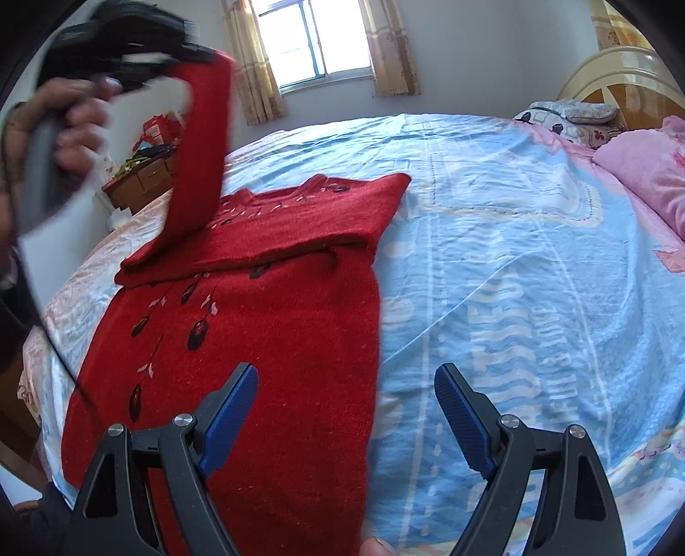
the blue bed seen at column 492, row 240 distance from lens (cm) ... 21
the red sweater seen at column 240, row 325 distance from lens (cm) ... 18
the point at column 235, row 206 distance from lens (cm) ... 40
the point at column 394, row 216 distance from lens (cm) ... 27
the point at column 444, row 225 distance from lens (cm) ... 24
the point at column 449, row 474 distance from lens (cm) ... 10
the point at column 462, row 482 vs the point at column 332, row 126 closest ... point at column 462, row 482
